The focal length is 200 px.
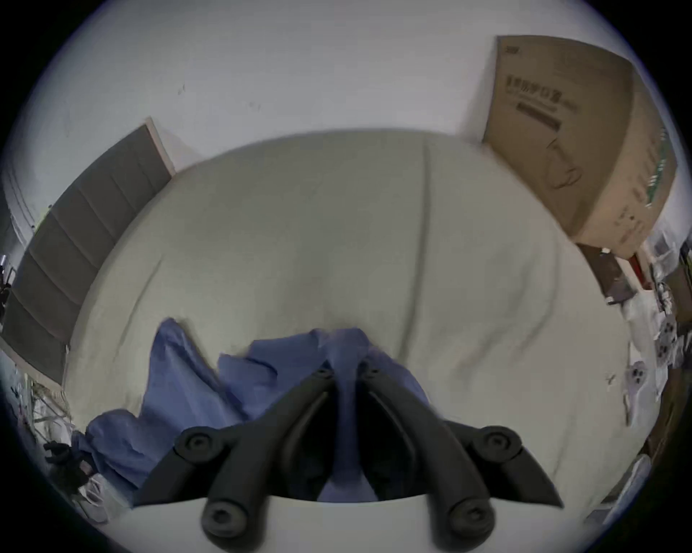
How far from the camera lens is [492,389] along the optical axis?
160mm

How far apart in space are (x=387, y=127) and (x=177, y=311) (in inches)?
33.81

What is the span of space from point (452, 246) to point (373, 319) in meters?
0.163

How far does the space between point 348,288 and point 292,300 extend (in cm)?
7.0

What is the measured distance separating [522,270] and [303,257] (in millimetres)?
333

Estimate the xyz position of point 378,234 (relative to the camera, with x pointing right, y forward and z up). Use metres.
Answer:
(0.049, 0.296, 0.063)

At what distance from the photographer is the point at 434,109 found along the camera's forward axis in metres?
0.559

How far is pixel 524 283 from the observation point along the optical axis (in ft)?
0.739

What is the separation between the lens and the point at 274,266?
0.906ft

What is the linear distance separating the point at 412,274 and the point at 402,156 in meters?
0.378

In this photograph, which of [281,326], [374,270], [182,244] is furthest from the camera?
[182,244]

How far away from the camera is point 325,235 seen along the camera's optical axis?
0.990 ft

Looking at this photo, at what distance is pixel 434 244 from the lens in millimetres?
276

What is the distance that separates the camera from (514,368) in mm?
167

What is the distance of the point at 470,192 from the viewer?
13.96 inches

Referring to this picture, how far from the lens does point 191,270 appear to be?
29.2 centimetres

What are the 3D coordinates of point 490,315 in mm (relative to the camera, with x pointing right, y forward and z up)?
(177, 207, -48)

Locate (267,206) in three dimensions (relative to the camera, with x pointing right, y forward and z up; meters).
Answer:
(-0.155, 0.369, 0.139)

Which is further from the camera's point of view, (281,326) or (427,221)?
(427,221)

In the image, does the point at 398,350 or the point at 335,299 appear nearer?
the point at 398,350

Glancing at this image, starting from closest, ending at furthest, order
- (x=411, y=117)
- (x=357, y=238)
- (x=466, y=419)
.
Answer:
1. (x=466, y=419)
2. (x=357, y=238)
3. (x=411, y=117)

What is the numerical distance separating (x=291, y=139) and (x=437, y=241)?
68.8 cm

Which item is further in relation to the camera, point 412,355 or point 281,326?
point 281,326
